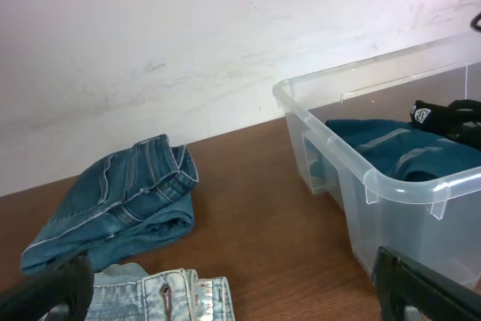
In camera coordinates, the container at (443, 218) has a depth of 18 cm.
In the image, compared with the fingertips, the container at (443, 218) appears higher.
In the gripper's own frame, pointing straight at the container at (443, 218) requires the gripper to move down.
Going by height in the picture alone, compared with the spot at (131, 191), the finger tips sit lower.
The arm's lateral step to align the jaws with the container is 13 cm right.
